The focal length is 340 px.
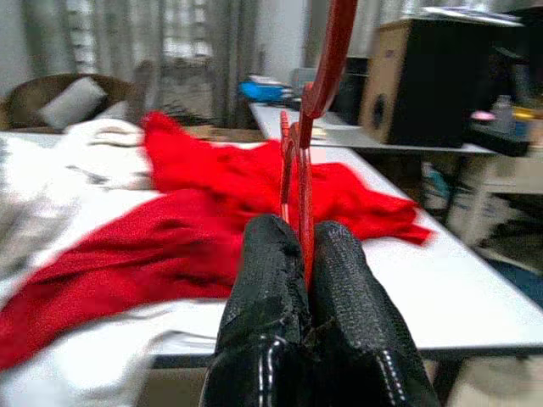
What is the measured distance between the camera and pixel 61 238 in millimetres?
359

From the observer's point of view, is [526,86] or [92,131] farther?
[526,86]

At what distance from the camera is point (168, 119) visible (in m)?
0.47

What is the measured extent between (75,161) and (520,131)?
1.13m

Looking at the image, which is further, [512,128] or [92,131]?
[512,128]

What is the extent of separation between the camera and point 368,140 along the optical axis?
1.03 meters

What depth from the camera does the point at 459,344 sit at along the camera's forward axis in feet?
1.04

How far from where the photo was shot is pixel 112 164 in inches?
16.37

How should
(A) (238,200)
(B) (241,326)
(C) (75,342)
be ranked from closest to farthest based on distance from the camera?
(B) (241,326)
(C) (75,342)
(A) (238,200)

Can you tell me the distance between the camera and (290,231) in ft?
0.27

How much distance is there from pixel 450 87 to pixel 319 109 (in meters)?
0.98

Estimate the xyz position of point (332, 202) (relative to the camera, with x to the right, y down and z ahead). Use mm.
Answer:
(79, 1, 447)

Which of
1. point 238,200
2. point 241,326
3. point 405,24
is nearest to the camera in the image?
point 241,326

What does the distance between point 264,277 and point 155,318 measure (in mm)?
252

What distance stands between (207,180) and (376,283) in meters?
0.34

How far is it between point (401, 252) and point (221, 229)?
0.799 feet

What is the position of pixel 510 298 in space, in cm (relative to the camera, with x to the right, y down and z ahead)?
(26.5, 10.7, 37.9)

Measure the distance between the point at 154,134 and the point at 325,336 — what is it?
1.436 feet

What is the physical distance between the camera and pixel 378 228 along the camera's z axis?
1.514 feet

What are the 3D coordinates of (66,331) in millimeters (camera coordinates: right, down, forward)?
(-154, 98, 258)

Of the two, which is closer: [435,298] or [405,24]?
[435,298]

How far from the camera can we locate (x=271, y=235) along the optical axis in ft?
0.26

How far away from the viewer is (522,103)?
100.0 centimetres
